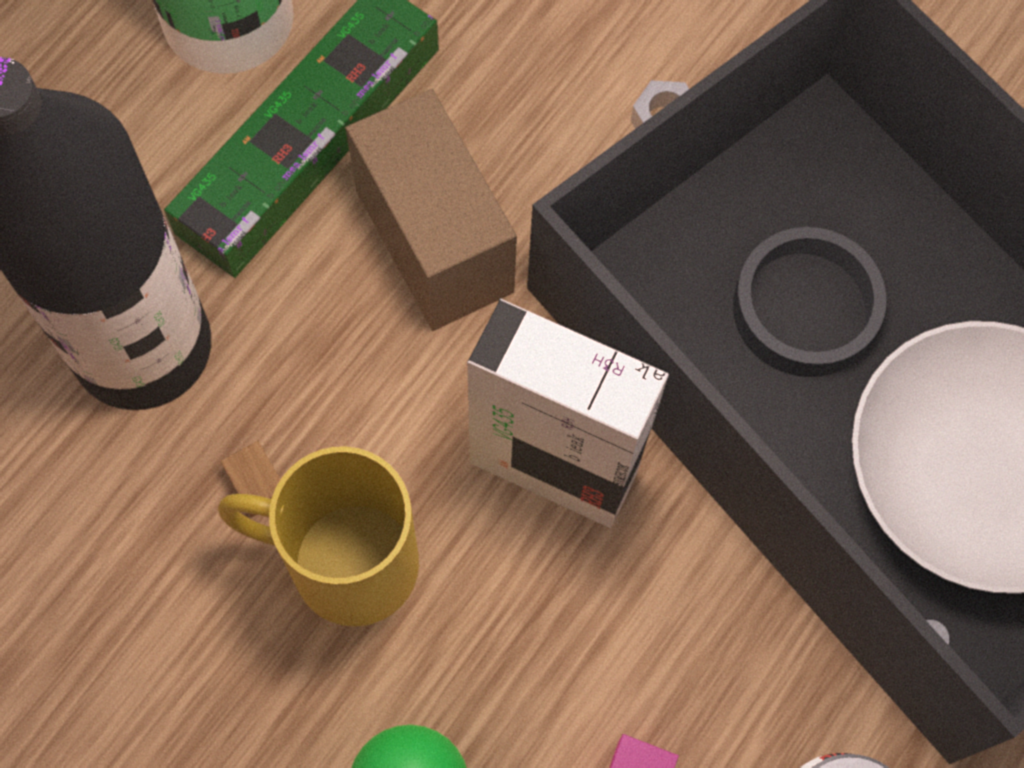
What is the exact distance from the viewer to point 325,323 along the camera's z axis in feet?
3.282

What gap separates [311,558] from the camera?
946 mm

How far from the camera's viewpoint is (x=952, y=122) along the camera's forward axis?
979 mm

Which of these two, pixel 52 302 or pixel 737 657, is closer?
pixel 52 302

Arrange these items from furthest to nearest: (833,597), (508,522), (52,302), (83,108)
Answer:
(508,522)
(833,597)
(52,302)
(83,108)

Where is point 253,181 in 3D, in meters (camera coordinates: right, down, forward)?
(-0.160, -0.125, 0.991)

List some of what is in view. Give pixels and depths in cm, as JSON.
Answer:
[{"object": "mug", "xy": [338, 533], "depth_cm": 95.1}]

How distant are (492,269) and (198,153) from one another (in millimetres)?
224

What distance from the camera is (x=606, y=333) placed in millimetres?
934

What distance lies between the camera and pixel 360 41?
1.026 m

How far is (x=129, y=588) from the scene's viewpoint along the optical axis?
942 millimetres

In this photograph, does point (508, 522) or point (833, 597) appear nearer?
point (833, 597)

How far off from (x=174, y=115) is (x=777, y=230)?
1.310 ft

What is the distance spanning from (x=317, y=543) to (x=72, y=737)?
6.94 inches

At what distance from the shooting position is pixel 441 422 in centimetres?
98.0

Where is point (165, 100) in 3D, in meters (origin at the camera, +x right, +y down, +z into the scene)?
(-0.228, -0.186, 1.052)

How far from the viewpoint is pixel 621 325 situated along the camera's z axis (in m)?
0.903

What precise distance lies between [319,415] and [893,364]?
1.139 ft
